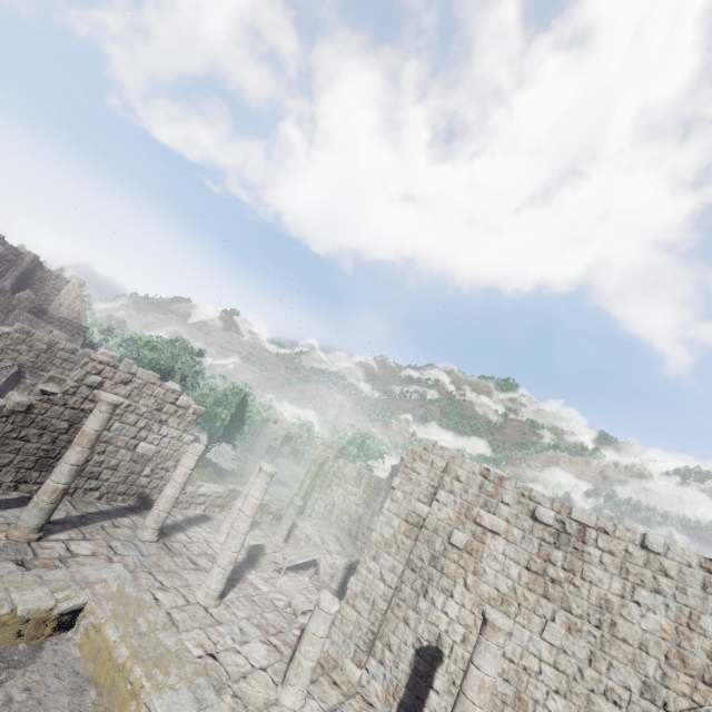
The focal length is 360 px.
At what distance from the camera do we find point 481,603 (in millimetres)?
9453

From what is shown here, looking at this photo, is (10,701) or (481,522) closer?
(10,701)

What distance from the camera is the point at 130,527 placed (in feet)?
39.7

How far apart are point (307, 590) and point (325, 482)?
9.63 metres

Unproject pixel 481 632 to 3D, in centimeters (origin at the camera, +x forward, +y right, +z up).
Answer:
(689, 242, -535)

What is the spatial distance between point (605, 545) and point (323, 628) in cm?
721

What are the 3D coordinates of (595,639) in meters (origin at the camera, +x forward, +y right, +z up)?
(8.27, 5.57, -6.57)

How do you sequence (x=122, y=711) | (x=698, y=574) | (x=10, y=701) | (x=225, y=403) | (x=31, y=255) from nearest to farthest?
1. (x=10, y=701)
2. (x=122, y=711)
3. (x=698, y=574)
4. (x=225, y=403)
5. (x=31, y=255)

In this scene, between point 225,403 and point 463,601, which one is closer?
point 463,601

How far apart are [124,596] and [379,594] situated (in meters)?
6.54

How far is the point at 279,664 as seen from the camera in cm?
901

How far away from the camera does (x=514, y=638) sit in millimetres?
8875

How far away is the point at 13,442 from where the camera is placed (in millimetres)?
10578

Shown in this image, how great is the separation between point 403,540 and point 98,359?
11.5 meters

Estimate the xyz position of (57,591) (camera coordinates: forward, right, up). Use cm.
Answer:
(748, -628, -494)

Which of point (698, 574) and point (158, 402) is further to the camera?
point (158, 402)

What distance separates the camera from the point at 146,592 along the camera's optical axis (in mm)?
9219

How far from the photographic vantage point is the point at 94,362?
472 inches

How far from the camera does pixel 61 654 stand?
686 cm

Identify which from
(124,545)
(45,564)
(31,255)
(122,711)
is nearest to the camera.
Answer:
(122,711)

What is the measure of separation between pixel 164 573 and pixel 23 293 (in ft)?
122

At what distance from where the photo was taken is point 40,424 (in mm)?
11008

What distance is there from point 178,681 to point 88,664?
6.03ft
